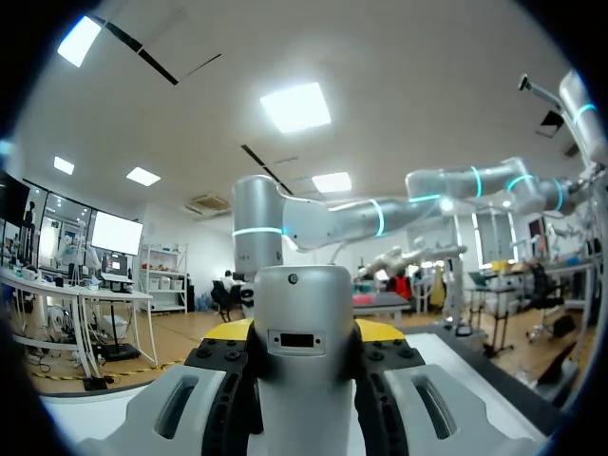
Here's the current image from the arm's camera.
**Question:** Give me the depth of the point at (186, 232). Answer in m. Number only.
**Answer:** 4.62

**Question:** Give me the depth of the point at (354, 70). Answer in m. Number only.
**Answer:** 1.33

**Question:** Give me the depth of the point at (370, 129). Answer in m. Number only.
**Answer:** 2.14

**Question:** Give me the depth of the point at (219, 203). Answer in m. Number only.
**Answer:** 4.20

